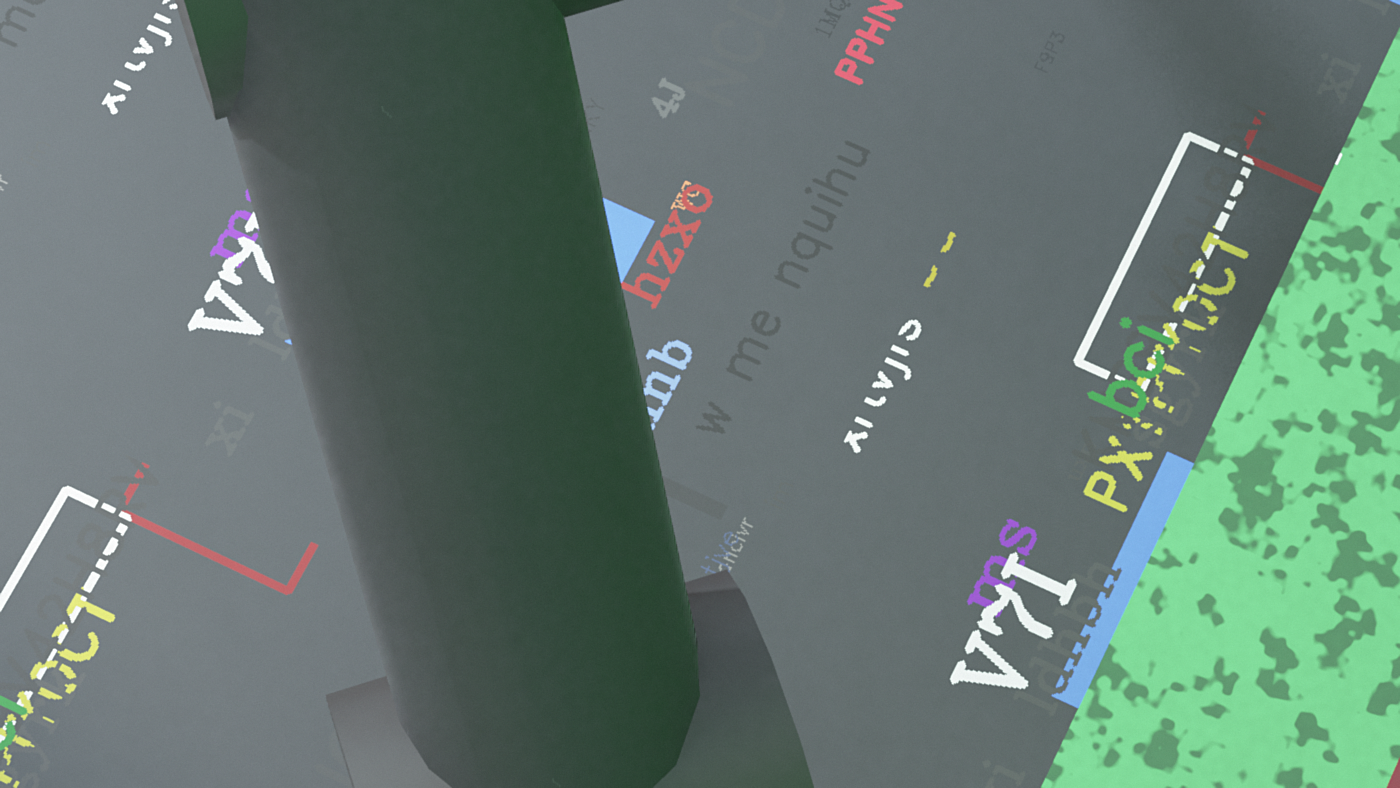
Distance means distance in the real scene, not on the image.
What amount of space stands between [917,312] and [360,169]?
0.285 metres

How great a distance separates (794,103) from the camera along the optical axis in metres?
0.770

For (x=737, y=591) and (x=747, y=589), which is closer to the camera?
(x=737, y=591)

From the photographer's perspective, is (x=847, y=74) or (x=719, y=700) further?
(x=847, y=74)

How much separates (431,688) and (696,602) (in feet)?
0.164

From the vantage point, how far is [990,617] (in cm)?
73.2

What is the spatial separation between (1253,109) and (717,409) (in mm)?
121

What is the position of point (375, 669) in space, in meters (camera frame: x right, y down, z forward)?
(-0.060, 0.051, 0.728)

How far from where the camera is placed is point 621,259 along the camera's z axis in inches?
29.83

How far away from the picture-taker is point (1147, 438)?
745 millimetres

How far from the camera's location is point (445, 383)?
19.78 inches

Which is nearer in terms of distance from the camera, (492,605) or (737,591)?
(492,605)

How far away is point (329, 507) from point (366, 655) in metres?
0.030

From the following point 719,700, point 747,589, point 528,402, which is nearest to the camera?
point 528,402

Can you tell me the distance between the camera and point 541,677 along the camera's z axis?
0.537 meters

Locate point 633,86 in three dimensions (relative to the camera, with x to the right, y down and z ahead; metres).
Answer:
(-0.013, -0.060, 0.771)

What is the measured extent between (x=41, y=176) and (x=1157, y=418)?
21.8cm

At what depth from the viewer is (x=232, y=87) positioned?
0.481m

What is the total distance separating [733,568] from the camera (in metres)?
0.735

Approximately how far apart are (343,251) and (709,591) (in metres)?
0.110

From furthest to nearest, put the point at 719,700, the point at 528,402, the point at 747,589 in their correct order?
the point at 747,589, the point at 719,700, the point at 528,402

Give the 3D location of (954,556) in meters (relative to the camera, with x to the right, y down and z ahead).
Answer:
(0.047, 0.030, 0.736)

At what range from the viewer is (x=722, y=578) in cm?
58.3
